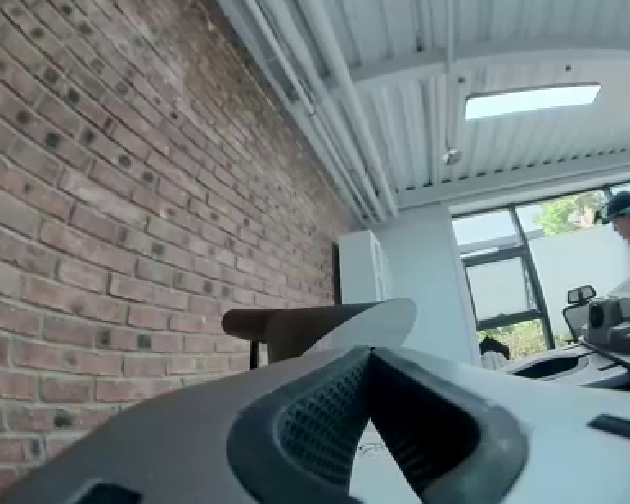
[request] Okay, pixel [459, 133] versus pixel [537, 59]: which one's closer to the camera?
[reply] Pixel [537, 59]
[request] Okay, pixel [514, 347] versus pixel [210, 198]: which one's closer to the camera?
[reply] Pixel [210, 198]
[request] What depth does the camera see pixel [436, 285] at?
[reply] Approx. 2.64 m
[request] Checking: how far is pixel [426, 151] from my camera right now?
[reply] Approx. 2.37 m
